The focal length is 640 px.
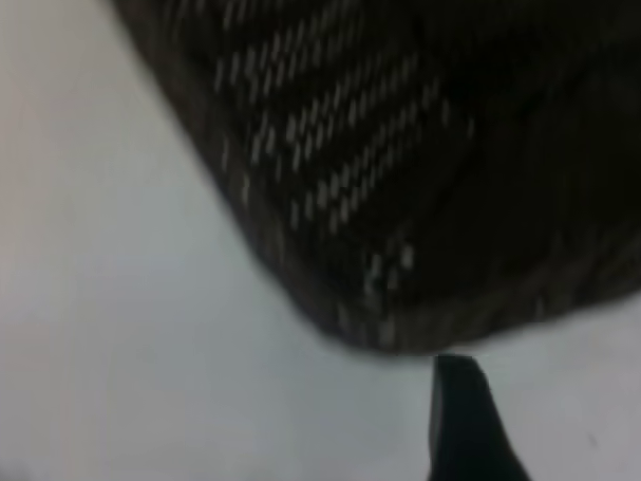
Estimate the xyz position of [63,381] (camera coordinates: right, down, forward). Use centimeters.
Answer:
(-16.8, 9.2, 42.2)

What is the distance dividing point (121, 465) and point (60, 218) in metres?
0.170

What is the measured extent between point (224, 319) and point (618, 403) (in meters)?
0.186

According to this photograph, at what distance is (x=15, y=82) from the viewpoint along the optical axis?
0.349 metres

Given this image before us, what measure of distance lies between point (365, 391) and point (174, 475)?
16.4cm

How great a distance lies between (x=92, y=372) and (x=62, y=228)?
9.5cm

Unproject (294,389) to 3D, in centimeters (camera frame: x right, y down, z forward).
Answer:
(-1.3, 7.6, 32.5)

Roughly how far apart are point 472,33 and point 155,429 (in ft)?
0.964

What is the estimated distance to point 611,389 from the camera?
0.809ft

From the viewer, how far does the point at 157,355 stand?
368 mm

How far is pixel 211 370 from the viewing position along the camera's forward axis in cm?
35.0

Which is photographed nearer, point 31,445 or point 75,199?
point 75,199

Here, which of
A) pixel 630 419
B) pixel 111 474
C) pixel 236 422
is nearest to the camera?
pixel 630 419

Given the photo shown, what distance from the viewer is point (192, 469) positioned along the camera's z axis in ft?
1.272

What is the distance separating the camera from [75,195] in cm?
35.7

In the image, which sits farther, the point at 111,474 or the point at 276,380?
the point at 111,474

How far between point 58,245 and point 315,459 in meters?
0.193

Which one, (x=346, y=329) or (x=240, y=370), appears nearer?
(x=346, y=329)

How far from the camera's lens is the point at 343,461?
1.067 feet

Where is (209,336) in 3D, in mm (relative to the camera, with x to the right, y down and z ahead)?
(-59, 51, 343)

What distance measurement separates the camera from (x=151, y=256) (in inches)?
13.53

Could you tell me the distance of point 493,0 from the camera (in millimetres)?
216

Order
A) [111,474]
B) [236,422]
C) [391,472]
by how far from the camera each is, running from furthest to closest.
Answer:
1. [111,474]
2. [236,422]
3. [391,472]
